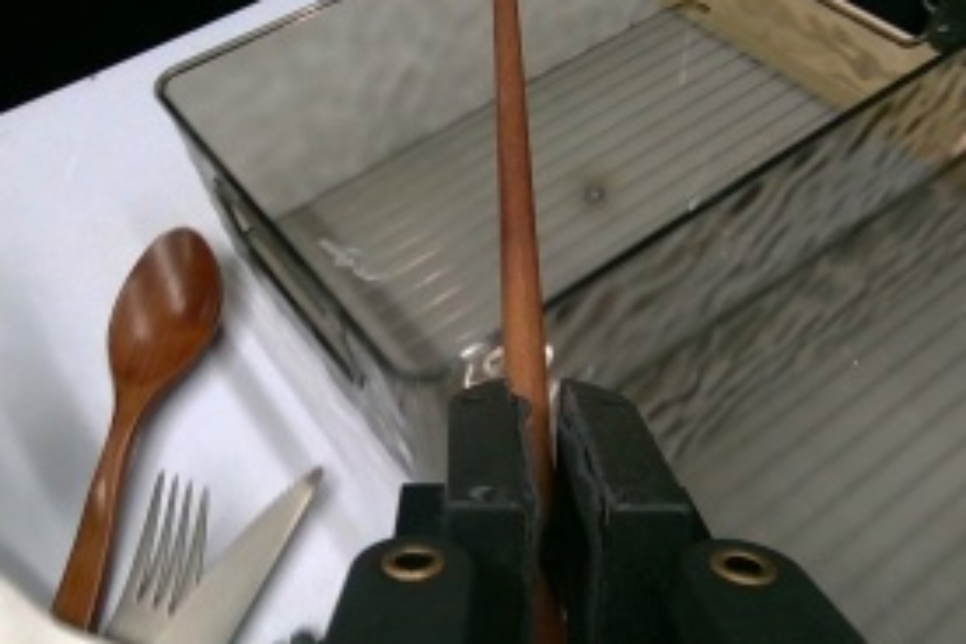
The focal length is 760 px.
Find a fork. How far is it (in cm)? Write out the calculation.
Pixel: (166, 568)
Edge pixels: (138, 642), (191, 494)
Apparent size = √((191 − 138)² + (642 − 494)²) = 157 px
True size ≈ 4.8 cm
Depth = focal length × true size ÷ apparent size = 760 × 4.8 ÷ 157 = 23.2 cm
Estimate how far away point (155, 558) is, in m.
0.233
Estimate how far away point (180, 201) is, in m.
0.324
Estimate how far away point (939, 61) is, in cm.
22.3
